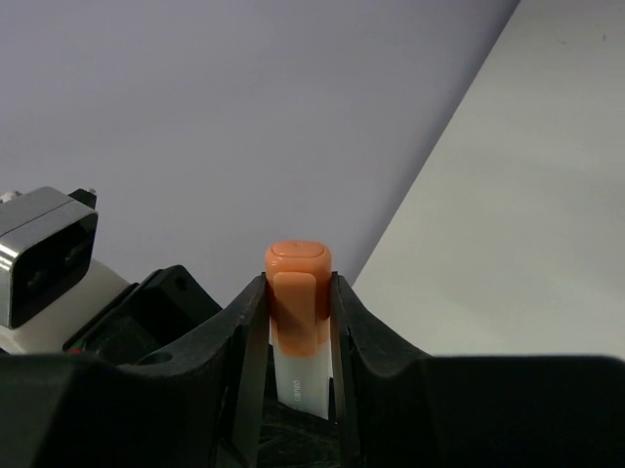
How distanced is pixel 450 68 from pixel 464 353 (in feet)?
1.41

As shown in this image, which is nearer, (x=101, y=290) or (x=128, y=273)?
(x=101, y=290)

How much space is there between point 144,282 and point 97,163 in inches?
15.06

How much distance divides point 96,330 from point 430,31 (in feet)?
1.94

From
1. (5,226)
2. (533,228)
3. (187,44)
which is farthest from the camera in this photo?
(187,44)

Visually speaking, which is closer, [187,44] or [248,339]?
[248,339]

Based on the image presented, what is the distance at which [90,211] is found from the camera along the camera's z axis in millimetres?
160

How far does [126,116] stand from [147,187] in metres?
0.09

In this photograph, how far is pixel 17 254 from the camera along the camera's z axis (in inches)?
5.22

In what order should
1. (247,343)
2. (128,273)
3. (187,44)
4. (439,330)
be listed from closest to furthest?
1. (247,343)
2. (439,330)
3. (187,44)
4. (128,273)

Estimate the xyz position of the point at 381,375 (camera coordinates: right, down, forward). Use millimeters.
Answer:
(7, 15, 40)

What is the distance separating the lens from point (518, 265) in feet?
1.26

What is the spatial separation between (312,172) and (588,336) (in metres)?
0.40

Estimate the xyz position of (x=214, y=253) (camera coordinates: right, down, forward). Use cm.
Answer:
(-14.9, 2.4, 57.6)

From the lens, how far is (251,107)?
1.729 feet

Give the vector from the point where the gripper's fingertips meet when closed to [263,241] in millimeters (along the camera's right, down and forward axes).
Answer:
(-73, -12, 443)

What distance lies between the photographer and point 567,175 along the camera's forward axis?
37.9 centimetres

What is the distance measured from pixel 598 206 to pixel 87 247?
39.5 centimetres

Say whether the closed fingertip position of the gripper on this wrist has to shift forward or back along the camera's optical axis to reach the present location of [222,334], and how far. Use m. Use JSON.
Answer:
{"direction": "back", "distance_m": 0.059}

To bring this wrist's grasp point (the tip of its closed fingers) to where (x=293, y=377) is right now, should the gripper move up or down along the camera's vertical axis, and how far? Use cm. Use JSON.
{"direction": "down", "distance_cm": 4.0}

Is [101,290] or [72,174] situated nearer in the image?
[101,290]

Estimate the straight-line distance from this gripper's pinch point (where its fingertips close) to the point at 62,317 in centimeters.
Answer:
10.2

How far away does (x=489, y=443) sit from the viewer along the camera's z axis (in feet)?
0.10

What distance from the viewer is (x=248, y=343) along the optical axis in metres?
0.09

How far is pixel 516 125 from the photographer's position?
466mm

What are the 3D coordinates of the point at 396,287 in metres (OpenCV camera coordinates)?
(0.114, 0.069, 0.533)

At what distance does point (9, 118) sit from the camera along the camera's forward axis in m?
0.45
